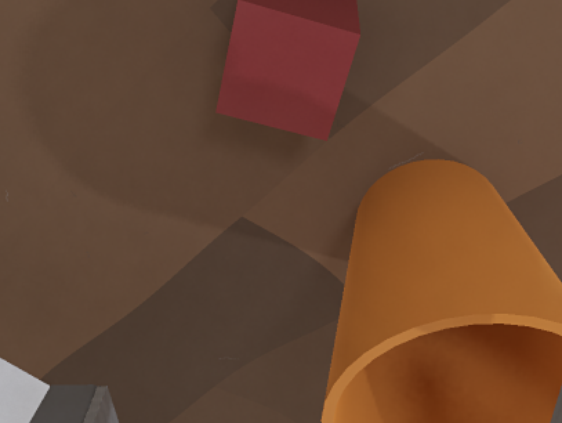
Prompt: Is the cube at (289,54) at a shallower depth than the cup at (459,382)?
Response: Yes

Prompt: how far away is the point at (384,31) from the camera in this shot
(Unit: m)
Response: 0.188

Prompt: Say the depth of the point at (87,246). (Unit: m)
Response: 0.245

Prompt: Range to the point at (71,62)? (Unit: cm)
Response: 20.2

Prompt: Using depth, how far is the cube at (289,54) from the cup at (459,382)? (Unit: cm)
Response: 12.1

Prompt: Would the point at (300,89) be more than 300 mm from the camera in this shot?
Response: No

